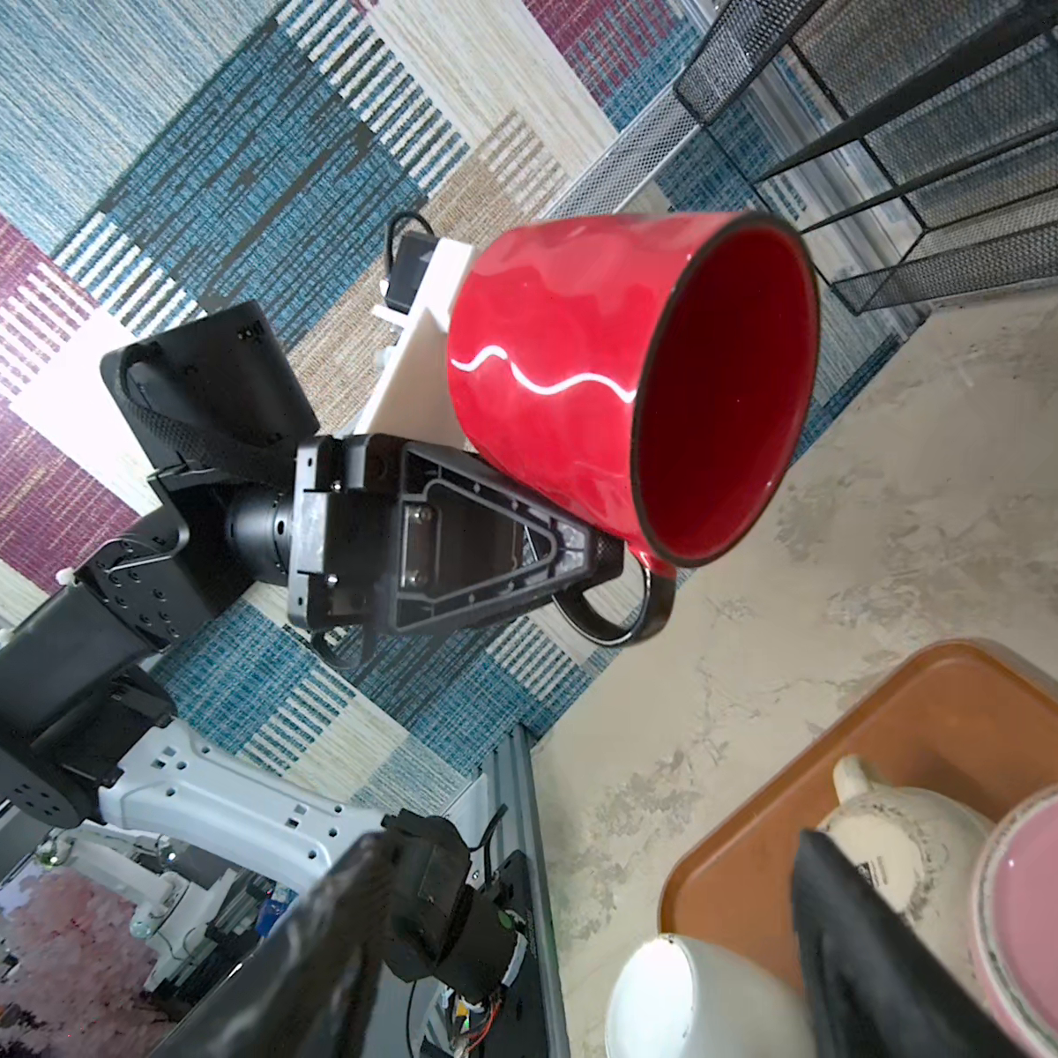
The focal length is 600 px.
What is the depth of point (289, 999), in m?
0.063
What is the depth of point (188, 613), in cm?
29.0
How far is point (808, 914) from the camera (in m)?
0.086
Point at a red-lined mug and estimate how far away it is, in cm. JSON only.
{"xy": [634, 332], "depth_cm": 13.4}
